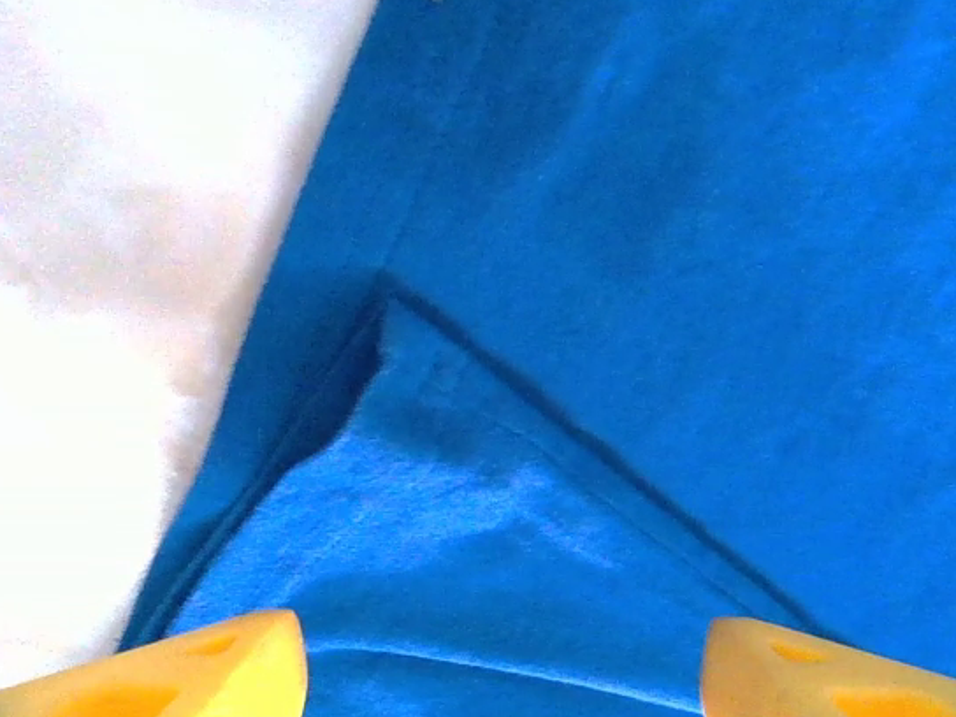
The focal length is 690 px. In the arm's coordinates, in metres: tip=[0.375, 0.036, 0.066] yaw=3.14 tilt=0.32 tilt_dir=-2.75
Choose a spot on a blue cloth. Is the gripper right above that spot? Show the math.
Blue cloth: pixel (745, 215)
Where the gripper would land: (439, 505)
Error right in the image ≈ 0.064 m
Error up in the image ≈ 0.052 m
Image right, in the arm's axes = (cos(yaw), sin(yaw)) = (cos(3.14), sin(3.14)) = (-1.000, 0.002)
Image up, in the arm's axes = (-sin(yaw), cos(yaw)) = (-0.002, -1.000)
Move = error right · image right + error up · image up = 0.064 · (-1.000, 0.002) + 0.052 · (-0.002, -1.000) = (-0.064, -0.052) m
Goal = tip + move = (0.375, 0.036) + (-0.064, -0.052) = (0.311, -0.016) m
Length of the move = √((-0.064)² + (-0.052)²) = 0.082 m
Lined up (within 0.02 m)? 0.082 ≥ 0.02, so no
